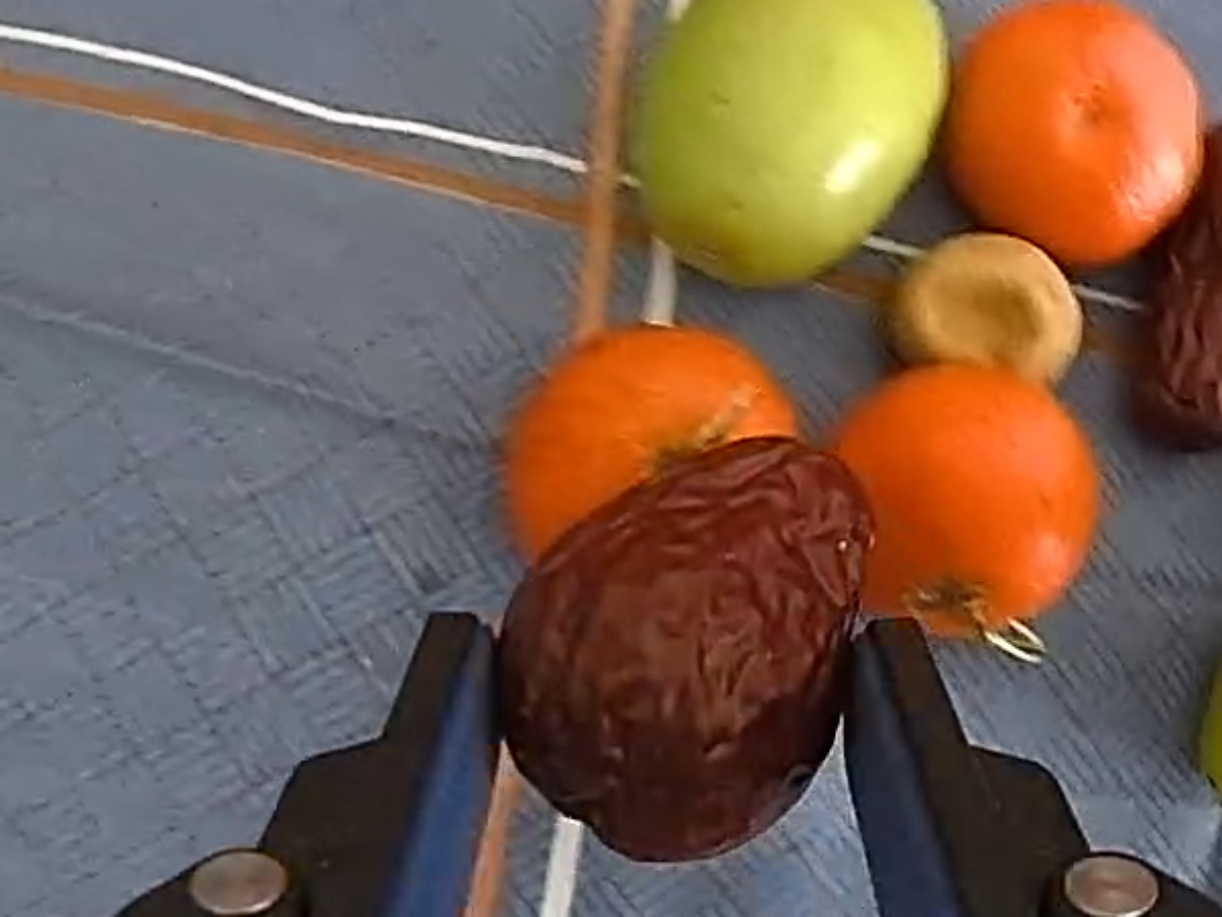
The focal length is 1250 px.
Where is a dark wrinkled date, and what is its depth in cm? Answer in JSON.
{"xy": [688, 645], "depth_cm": 10.7}
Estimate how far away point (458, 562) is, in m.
0.159
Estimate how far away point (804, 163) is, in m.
0.153
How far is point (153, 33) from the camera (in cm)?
17.3
